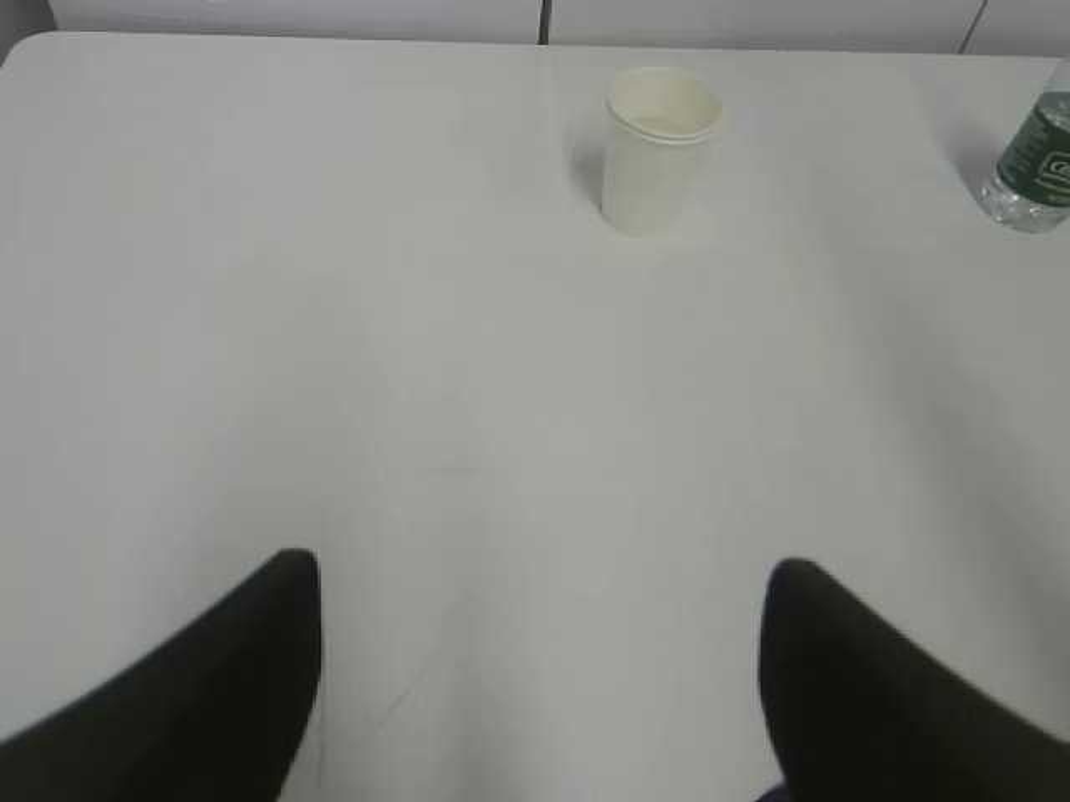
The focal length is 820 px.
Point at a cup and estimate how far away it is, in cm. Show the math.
Location: (662, 107)
Opposite edges: (614, 226), (678, 70)
Apparent span = √((678 − 614)² + (226 − 70)²) = 169 px
Physical span ≈ 10.2 cm
Distance = focal length × physical span / apparent span = 820 × 10.2 / 169 = 49.5 cm
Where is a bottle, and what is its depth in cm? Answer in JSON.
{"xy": [1027, 191], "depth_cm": 54.7}
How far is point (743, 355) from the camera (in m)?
0.477
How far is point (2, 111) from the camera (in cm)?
57.2
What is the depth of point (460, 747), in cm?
33.1
